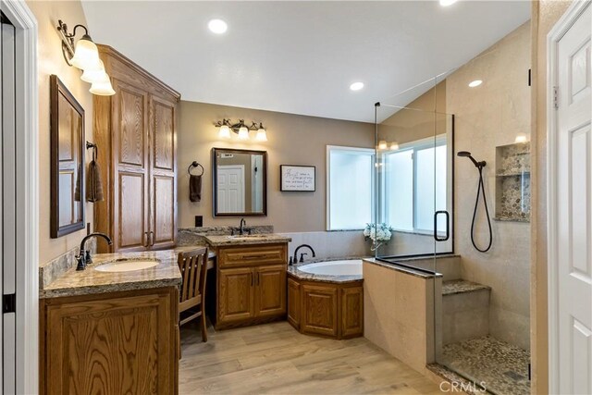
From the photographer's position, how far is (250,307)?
10.7 feet

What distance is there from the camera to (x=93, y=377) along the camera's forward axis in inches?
60.2

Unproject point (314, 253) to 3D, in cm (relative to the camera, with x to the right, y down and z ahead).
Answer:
(25, 73, 412)

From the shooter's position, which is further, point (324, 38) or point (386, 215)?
point (386, 215)

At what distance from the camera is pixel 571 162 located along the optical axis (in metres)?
1.27

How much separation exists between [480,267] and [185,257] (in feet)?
9.40

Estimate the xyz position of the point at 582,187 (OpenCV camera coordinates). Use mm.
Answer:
(1097, -39, 1204)

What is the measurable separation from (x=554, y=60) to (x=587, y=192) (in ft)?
2.11

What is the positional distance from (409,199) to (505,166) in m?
1.05

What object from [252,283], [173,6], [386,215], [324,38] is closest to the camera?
[173,6]

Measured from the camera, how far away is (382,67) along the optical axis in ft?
10.5

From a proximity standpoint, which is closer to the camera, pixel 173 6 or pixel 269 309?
pixel 173 6

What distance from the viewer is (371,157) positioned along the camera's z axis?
4602 millimetres

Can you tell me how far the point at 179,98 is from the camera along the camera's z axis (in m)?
3.53

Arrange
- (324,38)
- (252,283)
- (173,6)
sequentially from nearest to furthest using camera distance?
(173,6) → (324,38) → (252,283)

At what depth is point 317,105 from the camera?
3.92 metres

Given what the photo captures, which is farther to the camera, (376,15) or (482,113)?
(482,113)

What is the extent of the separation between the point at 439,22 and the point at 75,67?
8.97 feet

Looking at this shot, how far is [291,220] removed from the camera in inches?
161

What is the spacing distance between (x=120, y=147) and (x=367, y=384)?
2777 mm

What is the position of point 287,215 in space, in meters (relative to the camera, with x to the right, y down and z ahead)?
(-0.11, 0.23, 4.07)

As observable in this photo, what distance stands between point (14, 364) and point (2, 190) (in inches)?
27.9

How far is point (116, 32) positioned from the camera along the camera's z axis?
2.47m
